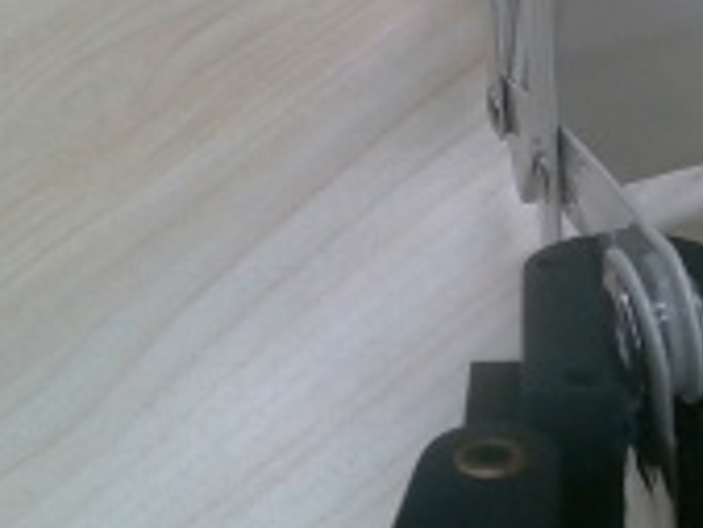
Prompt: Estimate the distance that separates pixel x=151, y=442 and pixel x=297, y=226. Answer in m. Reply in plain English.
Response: About 0.061 meters.

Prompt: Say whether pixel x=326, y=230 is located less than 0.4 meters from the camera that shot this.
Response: yes

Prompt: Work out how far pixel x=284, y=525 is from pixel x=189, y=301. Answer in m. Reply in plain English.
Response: My estimate is 0.058 meters.

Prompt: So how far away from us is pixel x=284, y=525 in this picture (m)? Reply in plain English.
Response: It's roughly 0.214 meters from the lens.

